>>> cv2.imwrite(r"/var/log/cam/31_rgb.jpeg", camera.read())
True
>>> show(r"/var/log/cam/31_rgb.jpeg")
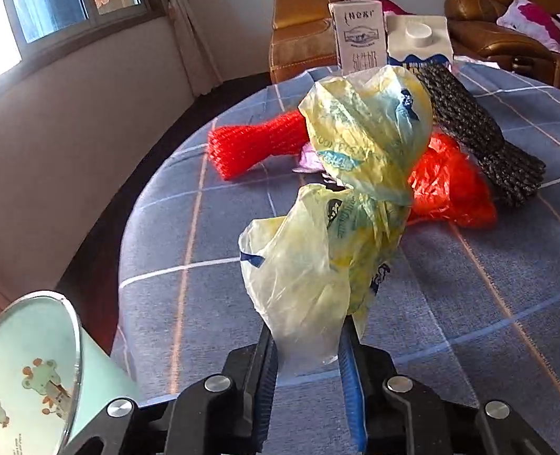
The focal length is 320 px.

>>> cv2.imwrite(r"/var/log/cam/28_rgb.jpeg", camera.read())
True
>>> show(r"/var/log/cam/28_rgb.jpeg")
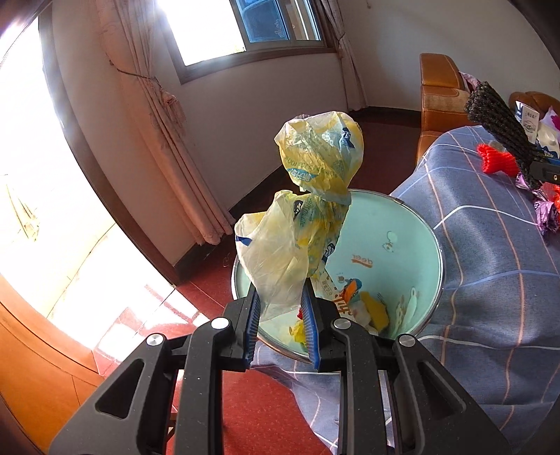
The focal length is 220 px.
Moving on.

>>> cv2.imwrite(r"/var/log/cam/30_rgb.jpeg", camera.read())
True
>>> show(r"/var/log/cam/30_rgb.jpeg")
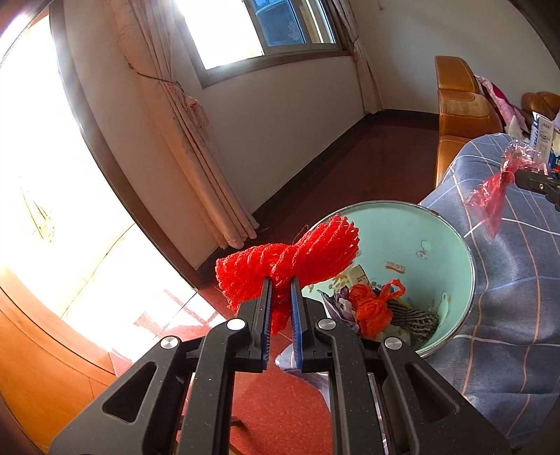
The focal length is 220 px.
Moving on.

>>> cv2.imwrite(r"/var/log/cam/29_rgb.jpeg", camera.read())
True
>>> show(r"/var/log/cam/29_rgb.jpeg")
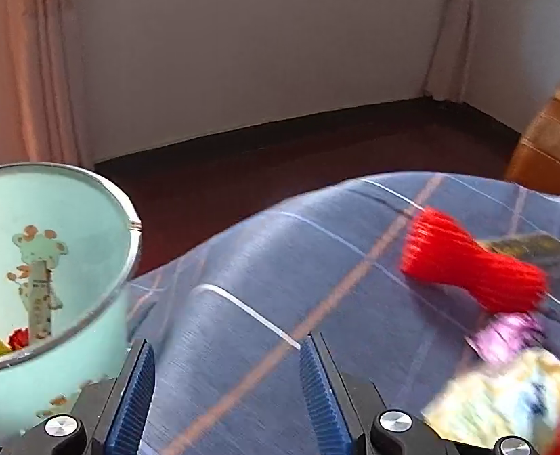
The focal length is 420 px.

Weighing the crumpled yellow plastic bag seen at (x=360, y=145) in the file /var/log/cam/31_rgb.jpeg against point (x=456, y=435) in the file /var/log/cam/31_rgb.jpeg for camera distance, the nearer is point (x=456, y=435) in the file /var/log/cam/31_rgb.jpeg.
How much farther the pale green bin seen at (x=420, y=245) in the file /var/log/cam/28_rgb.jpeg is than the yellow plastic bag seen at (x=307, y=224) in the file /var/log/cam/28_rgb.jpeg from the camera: 4.2 in.
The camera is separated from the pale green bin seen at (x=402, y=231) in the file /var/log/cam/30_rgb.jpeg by 11.0 in.
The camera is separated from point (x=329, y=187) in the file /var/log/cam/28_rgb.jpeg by 4.0 in.
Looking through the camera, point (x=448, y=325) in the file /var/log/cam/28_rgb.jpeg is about 5.9 in away.
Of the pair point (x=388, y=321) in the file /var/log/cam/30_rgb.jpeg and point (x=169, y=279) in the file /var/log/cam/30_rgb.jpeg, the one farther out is point (x=169, y=279) in the file /var/log/cam/30_rgb.jpeg.
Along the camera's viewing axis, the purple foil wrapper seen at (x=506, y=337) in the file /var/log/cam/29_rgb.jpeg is 8.3 in out.
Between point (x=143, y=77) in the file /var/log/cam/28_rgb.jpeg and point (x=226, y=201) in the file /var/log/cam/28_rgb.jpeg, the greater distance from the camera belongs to point (x=226, y=201) in the file /var/log/cam/28_rgb.jpeg.
